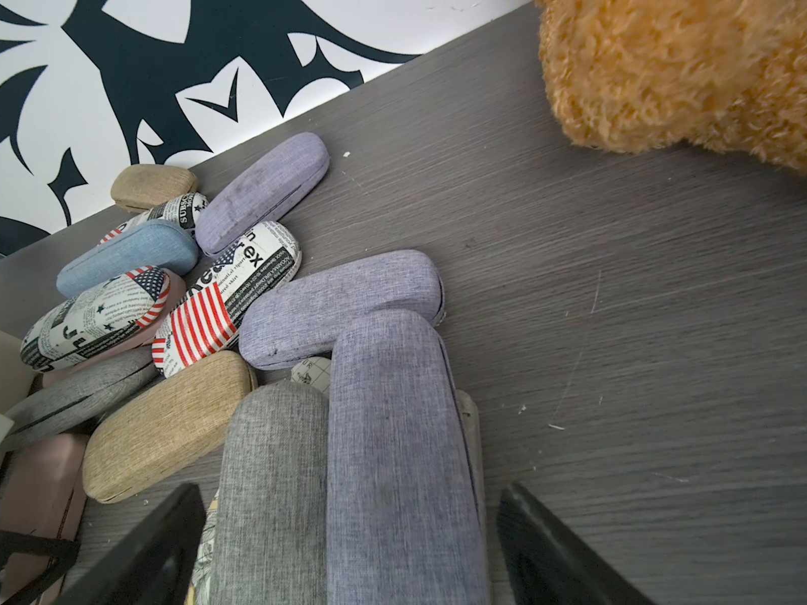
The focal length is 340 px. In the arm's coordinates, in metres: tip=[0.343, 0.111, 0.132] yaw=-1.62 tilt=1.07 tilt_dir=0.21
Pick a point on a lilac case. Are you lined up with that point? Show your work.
Lilac case: pixel (391, 445)
Going straight down, the gripper lands at: (412, 507)
Offset right in the picture ≈ -0.008 m
Offset up in the picture ≈ 0.023 m
Picture right, in the arm's axes = (cos(yaw), sin(yaw)) = (cos(-1.62), sin(-1.62)) = (-0.049, -0.999)
Picture up, in the arm's axes = (-sin(yaw), cos(yaw)) = (0.999, -0.049)
Move = offset right * picture right + offset up * picture up = -0.008 * (-0.049, -0.999) + 0.023 * (0.999, -0.049) = (0.023, 0.007) m
Goal = tip + move = (0.343, 0.111) + (0.023, 0.007) = (0.366, 0.118) m
Distance to move = sqrt(0.023^2 + 0.007^2) = 0.024 m
Lined up (within 0.02 m)? 0.024 >= 0.02, so no
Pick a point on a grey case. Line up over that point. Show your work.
Grey case: pixel (276, 471)
Going straight down, the gripper lands at: (412, 507)
Offset right in the picture ≈ -0.064 m
Offset up in the picture ≈ 0.014 m
Picture right, in the arm's axes = (cos(yaw), sin(yaw)) = (cos(-1.62), sin(-1.62)) = (-0.049, -0.999)
Picture up, in the arm's axes = (-sin(yaw), cos(yaw)) = (0.999, -0.049)
Move = offset right * picture right + offset up * picture up = -0.064 * (-0.049, -0.999) + 0.014 * (0.999, -0.049) = (0.017, 0.063) m
Goal = tip + move = (0.343, 0.111) + (0.017, 0.063) = (0.360, 0.174) m
Distance to move = sqrt(0.017^2 + 0.063^2) = 0.065 m
Lined up already (within 0.02 m)? 0.065 >= 0.02, so no
